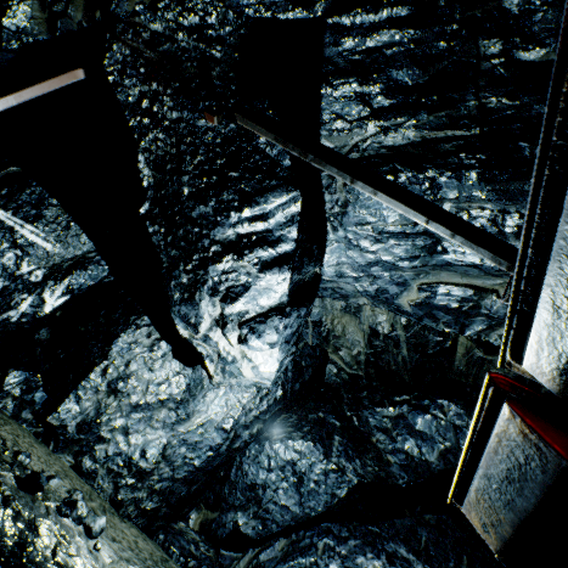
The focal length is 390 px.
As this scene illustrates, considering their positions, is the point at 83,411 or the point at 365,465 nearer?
the point at 83,411

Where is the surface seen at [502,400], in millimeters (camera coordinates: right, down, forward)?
(998, 532, 1817)

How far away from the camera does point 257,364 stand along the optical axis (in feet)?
21.0

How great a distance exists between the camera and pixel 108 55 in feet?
11.5

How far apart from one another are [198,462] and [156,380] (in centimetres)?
208

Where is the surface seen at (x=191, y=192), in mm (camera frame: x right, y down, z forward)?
(-1091, -1074, 4527)

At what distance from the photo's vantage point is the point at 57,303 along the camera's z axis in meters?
7.23

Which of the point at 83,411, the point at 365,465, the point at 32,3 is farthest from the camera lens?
the point at 365,465

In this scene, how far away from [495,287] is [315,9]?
4945mm

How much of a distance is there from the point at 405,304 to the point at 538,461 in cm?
552

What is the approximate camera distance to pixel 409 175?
16.5 feet

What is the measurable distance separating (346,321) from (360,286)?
7.74 ft

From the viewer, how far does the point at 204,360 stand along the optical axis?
6512 millimetres

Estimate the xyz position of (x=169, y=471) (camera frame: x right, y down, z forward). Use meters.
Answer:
(-2.34, 3.81, 7.89)

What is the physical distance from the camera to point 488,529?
255 centimetres

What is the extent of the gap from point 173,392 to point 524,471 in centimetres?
696

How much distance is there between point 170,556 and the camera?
7470mm

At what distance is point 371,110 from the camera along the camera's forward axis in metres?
4.71

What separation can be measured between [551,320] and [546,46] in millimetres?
3998

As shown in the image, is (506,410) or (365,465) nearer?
(506,410)

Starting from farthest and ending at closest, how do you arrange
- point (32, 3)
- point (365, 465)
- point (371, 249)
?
point (365, 465), point (371, 249), point (32, 3)

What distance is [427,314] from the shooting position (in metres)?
7.08

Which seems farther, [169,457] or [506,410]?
[169,457]
